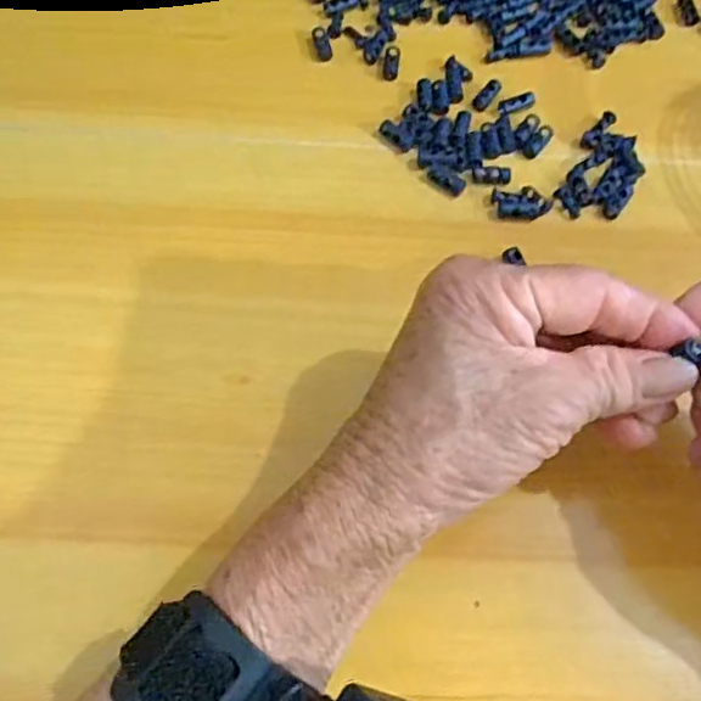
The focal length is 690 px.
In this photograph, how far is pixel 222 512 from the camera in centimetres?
26.3

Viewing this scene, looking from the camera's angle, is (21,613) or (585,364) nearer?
(585,364)

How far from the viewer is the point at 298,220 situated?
0.32 metres

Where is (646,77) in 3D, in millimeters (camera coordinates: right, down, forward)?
(160, -148, 373)

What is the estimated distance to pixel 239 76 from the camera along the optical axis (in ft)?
1.17

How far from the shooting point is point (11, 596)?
24.7cm

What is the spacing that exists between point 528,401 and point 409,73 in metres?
0.22

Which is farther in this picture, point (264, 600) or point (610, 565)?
point (610, 565)

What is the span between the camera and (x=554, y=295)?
0.22 metres

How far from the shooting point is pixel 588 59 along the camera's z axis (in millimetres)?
374

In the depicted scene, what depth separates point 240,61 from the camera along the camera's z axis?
36.1cm

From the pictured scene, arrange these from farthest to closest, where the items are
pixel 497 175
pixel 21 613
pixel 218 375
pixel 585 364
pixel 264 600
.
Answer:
pixel 497 175
pixel 218 375
pixel 21 613
pixel 585 364
pixel 264 600

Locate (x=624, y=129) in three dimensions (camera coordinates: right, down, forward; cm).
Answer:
(13.9, -11.2, 35.0)

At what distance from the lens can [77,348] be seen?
286 millimetres

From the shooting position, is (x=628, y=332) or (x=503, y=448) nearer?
(x=503, y=448)

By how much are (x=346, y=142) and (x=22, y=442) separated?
0.659 ft

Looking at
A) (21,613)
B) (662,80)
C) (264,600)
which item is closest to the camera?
(264,600)

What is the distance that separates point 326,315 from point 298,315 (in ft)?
0.04

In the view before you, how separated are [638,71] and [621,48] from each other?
1.7 cm

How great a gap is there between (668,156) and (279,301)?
0.693 feet

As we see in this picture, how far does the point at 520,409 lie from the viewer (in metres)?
0.20

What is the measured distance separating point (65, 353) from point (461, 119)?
0.22 meters

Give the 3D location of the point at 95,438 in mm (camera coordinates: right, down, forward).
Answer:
(-101, 35, 272)
